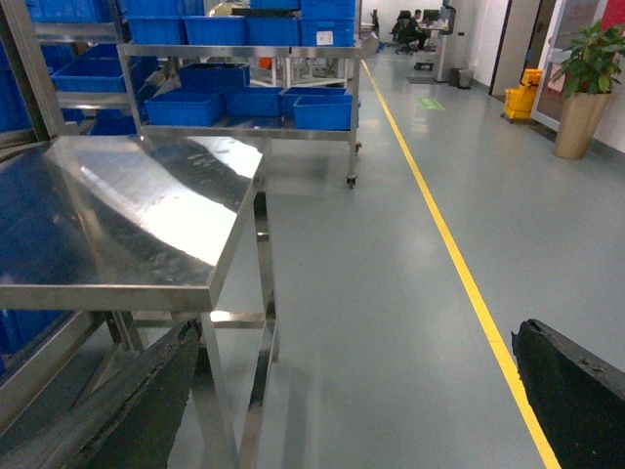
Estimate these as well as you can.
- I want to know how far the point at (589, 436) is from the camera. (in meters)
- Depth: 0.078 meters.
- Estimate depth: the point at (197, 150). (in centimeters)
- Somewhere near 89.1 centimeters.
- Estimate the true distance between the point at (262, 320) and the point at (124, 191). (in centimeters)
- It comes to 69.2 centimeters.
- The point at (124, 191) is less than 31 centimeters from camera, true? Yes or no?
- no
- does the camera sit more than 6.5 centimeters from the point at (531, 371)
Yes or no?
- yes
